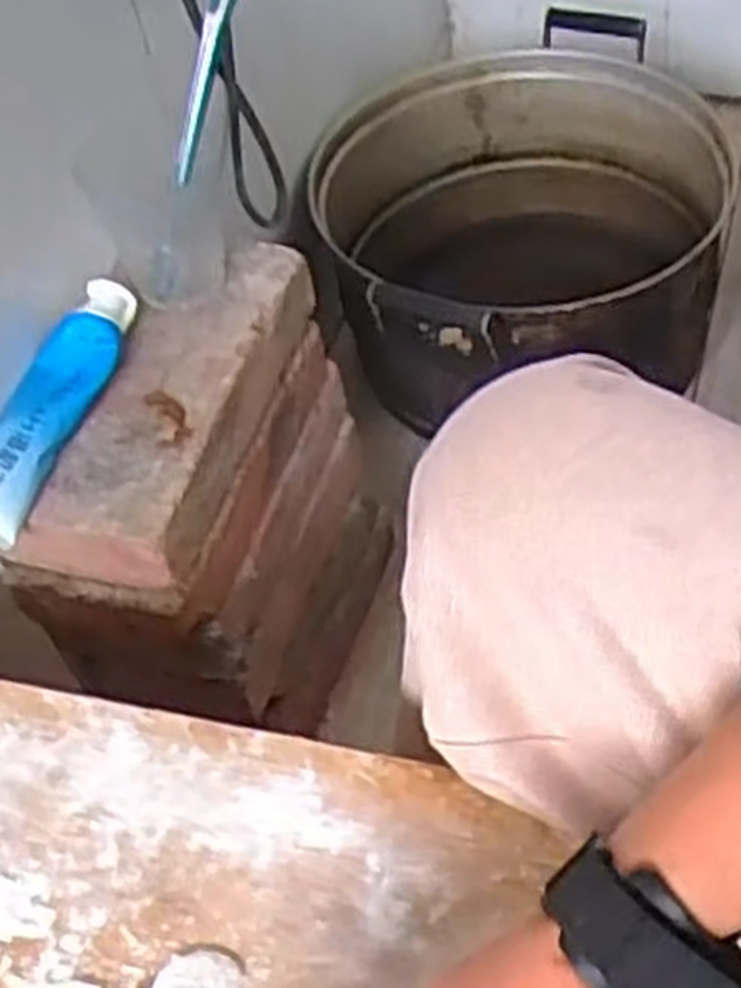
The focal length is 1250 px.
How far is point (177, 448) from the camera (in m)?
0.701
